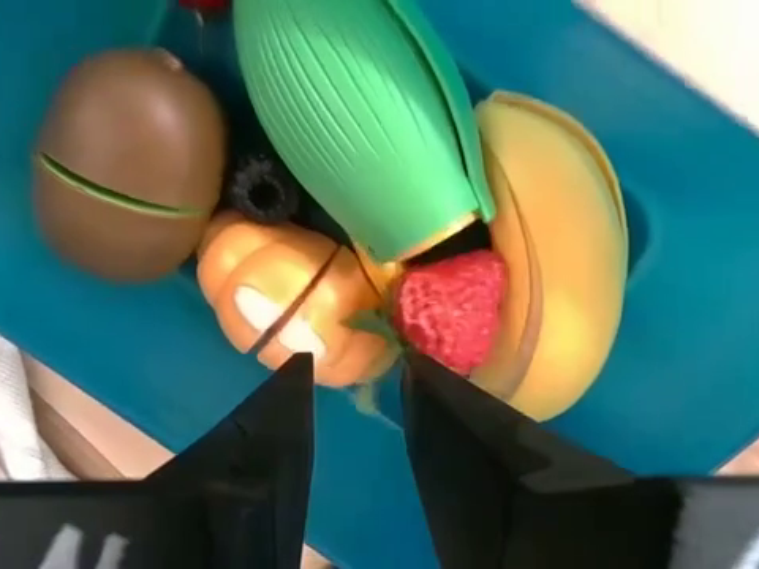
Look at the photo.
Compared with the left side of the image, does the right side show less or more of the yellow banana? Return JSON.
=> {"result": "more"}
Sweeping a vertical line from the image's left edge toward its right, would it reach the red raspberry before the yellow banana? Return JSON.
=> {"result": "yes"}
